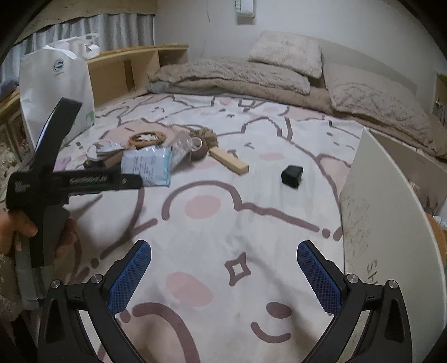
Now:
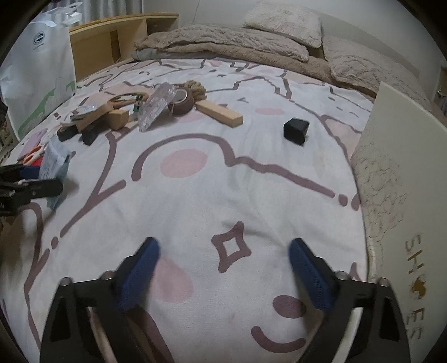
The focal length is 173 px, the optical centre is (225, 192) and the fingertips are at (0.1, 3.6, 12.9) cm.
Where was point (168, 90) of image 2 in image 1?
[187, 141]
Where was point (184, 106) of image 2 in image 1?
[200, 152]
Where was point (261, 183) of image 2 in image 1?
[261, 223]
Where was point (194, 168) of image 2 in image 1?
[210, 212]
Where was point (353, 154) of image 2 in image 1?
[341, 192]
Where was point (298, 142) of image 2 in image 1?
[293, 186]
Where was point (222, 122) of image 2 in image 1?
[232, 169]
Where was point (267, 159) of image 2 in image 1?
[267, 204]
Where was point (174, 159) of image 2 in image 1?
[195, 203]
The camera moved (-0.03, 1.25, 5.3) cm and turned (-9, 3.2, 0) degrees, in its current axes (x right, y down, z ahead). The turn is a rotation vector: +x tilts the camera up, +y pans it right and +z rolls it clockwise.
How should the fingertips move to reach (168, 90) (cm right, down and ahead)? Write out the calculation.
Same point in image 1: (187, 141)
Lens distortion: too large to triangulate
Estimated depth: about 20.6 cm
Right of the camera: about -8.1 cm
Down from the camera: about -14.5 cm
Offset = (right, down, depth) - fingertips = (-8.1, -14.5, 20.6) - (0.1, 3.6, 12.9) = (-8.2, -18.1, 7.7) cm
Between the fingers? no
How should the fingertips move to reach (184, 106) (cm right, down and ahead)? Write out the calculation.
Same point in image 1: (200, 152)
Lens distortion: too large to triangulate
Estimated depth: about 22.7 cm
Right of the camera: about -5.9 cm
Down from the camera: about -12.6 cm
Offset = (right, down, depth) - fingertips = (-5.9, -12.6, 22.7) - (0.1, 3.6, 12.9) = (-6.0, -16.2, 9.8) cm
Between the fingers? no
